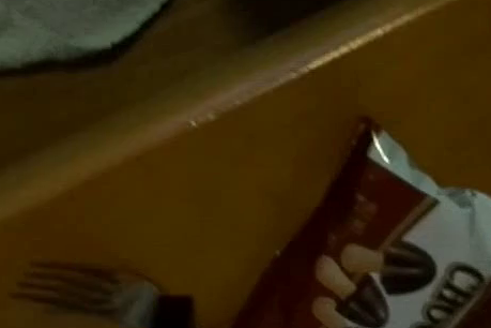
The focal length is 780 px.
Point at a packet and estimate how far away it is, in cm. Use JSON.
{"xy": [410, 249], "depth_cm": 27.6}
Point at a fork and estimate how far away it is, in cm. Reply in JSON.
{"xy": [81, 288], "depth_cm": 29.8}
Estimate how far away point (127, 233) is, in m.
0.290
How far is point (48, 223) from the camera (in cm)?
28.5
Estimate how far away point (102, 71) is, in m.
0.514
